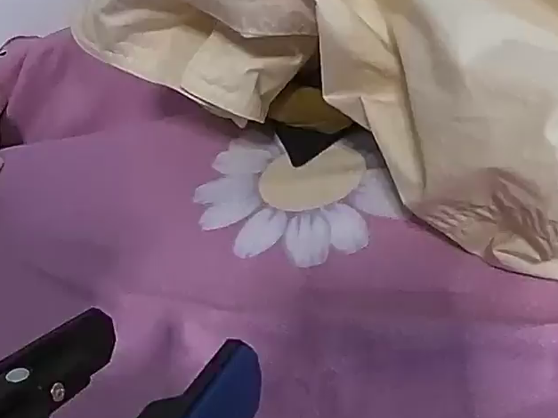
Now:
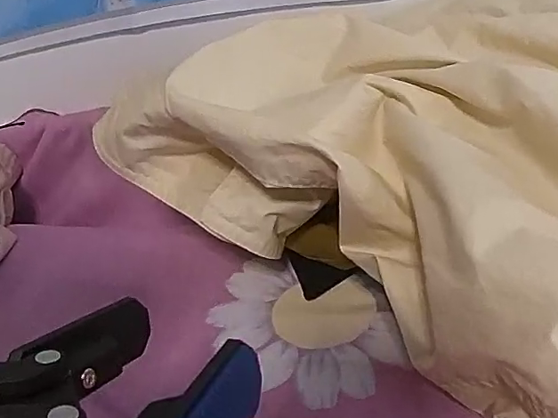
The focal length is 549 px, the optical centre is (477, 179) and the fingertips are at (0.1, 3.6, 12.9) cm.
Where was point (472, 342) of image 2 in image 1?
[463, 158]
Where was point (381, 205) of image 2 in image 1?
[364, 43]
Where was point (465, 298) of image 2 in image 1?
[453, 109]
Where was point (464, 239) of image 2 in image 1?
[448, 50]
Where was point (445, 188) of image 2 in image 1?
[427, 8]
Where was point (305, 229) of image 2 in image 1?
[289, 92]
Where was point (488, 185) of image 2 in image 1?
[472, 3]
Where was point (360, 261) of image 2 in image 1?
[346, 107]
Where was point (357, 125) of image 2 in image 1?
out of view
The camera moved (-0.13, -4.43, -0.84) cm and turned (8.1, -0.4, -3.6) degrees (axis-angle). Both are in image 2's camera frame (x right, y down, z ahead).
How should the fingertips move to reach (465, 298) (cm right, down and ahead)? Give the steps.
Match in image 1: (453, 109)
Lens distortion: small
With the camera's turn undone = (453, 109) rotated by (-8.1, 0.4, 3.6) degrees = (459, 186)
Shift in y = 186 - 298 = -112 px
Pixels from centre = 186 - 179 = 7 px
Depth = (focal length * move down - pixels from centre * move ahead) / shift = (549 * (-4.43) - 7 * (-0.84)) / (-112) = (-2432.07 - (-5.88)) / (-112) = -2426.19 / (-112) = 21.7 cm
Right of the camera = (x - centre x) * depth / focal length = (465 - 477) * 21.7 / 549 = -0.5 cm
Down from the camera = (y - centre y) * depth / focal length = (298 - 179) * 21.7 / 549 = 4.7 cm
From the fingertips = (right, down, depth) - fingertips = (-0.5, 4.7, 21.7) - (0.1, 3.6, 12.9) = (-0.6, 1.1, 8.8) cm
Would the fingertips close on that exact spot? no
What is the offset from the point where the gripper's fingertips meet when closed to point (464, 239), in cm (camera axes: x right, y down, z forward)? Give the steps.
Match in image 1: (448, 50)
Lens distortion: small
With the camera's turn undone = (448, 50) rotated by (-8.1, 0.4, 3.6) degrees = (458, 128)
Shift in y = 128 - 239 = -111 px
Pixels from centre = 128 - 179 = -51 px
Depth = (focal length * move down - pixels from centre * move ahead) / shift = (549 * (-4.43) - (-51) * (-0.84)) / (-111) = (-2432.07 - 42.84) / (-111) = -2474.91 / (-111) = 22.3 cm
Right of the camera = (x - centre x) * depth / focal length = (464 - 477) * 22.3 / 549 = -0.5 cm
Down from the camera = (y - centre y) * depth / focal length = (239 - 179) * 22.3 / 549 = 2.4 cm
From the fingertips = (right, down, depth) - fingertips = (-0.5, 2.4, 22.3) - (0.1, 3.6, 12.9) = (-0.6, -1.2, 9.4) cm
Would the fingertips close on that exact spot? no
